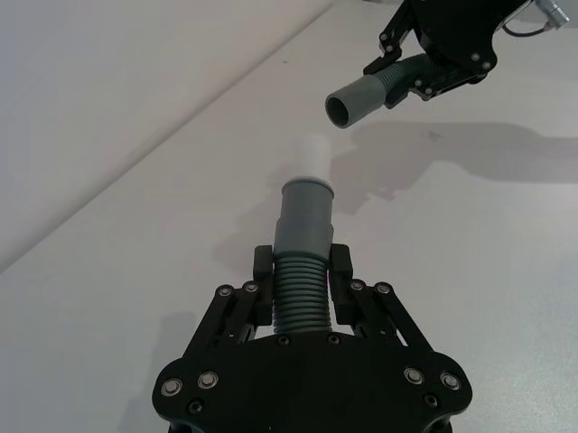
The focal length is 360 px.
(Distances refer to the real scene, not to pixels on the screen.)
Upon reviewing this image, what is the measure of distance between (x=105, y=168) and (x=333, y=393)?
1.190 ft

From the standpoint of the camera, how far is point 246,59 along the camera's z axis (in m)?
0.56

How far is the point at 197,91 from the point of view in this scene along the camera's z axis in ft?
1.56

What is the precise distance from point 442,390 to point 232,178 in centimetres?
30.9

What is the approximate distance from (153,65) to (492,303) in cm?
40.7

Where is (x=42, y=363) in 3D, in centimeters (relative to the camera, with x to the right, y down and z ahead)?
(-16.1, 9.6, 23.1)

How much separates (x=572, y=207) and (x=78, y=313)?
17.84 inches

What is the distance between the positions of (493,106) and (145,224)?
471 millimetres

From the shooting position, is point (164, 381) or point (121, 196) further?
point (121, 196)

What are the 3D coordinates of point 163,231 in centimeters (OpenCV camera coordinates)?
(-11.1, 1.2, 31.9)

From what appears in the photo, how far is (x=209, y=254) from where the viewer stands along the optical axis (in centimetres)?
30.0

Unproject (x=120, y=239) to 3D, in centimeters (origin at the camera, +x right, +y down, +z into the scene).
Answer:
(-14.8, 1.9, 31.2)

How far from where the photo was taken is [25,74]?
0.28 m

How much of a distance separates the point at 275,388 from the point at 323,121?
0.41 meters

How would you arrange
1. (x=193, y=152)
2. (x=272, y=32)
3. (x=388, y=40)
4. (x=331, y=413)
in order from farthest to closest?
(x=272, y=32) > (x=193, y=152) > (x=388, y=40) > (x=331, y=413)

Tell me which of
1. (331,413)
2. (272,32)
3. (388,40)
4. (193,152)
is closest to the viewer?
(331,413)

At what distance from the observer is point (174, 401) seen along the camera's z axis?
0.09 m

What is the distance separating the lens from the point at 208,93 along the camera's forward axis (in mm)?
501

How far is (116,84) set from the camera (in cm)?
35.5

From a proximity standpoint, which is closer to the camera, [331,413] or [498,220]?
[331,413]

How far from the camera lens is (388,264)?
0.30 m

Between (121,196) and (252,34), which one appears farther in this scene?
(252,34)

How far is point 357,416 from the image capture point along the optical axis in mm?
89
